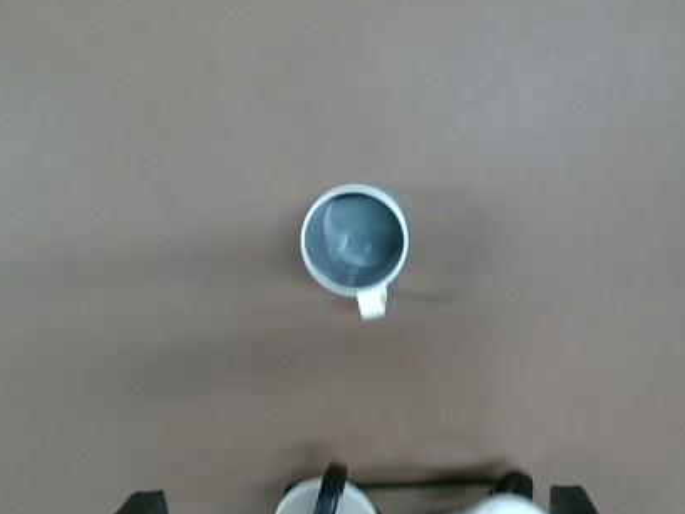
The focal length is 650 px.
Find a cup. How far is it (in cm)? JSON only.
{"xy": [355, 235], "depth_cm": 57.7}
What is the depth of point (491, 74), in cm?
55.5
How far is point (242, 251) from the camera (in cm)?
59.1
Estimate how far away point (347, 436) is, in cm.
61.9
